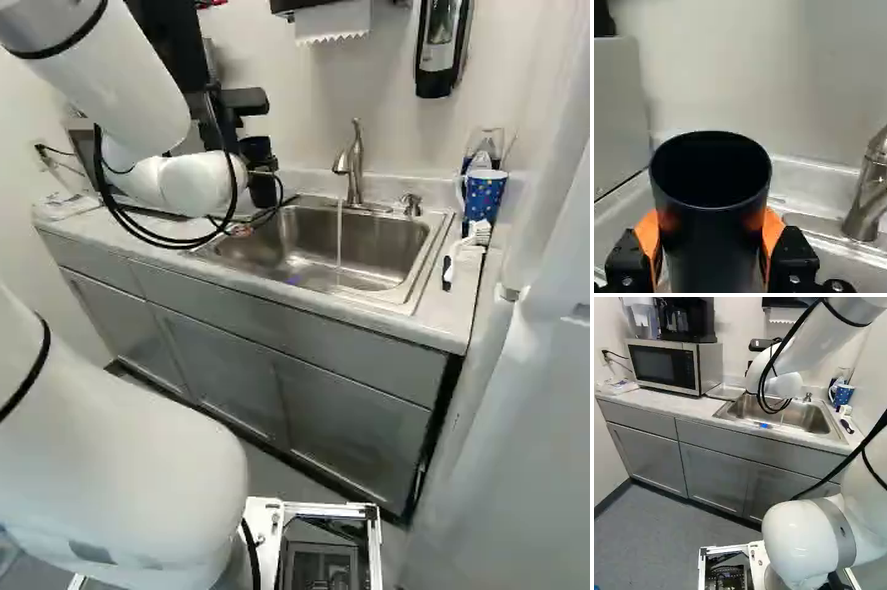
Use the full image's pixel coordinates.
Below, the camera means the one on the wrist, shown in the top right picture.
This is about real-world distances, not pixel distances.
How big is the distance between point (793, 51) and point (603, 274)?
49.9 cm

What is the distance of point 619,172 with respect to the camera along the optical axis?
1.737 feet

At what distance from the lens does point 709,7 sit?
528mm

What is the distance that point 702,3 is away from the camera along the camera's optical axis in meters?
0.531

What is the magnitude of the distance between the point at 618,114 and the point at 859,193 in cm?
47.2

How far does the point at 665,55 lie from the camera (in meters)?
0.593

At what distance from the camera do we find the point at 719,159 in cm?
19.0

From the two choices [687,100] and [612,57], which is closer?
[612,57]

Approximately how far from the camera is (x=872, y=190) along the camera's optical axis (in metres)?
0.403

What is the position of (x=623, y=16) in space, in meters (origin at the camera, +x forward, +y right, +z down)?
(0.592, -0.274, -0.301)

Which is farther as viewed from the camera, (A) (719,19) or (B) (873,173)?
(A) (719,19)

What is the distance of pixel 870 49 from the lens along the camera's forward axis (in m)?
0.475

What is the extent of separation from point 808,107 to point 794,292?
18.02 inches

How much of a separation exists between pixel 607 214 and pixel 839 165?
19.03 inches

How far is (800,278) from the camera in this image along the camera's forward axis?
0.409ft

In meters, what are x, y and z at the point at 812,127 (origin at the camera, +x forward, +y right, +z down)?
(0.547, 0.144, -0.036)

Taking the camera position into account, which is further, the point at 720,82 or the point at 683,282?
the point at 720,82
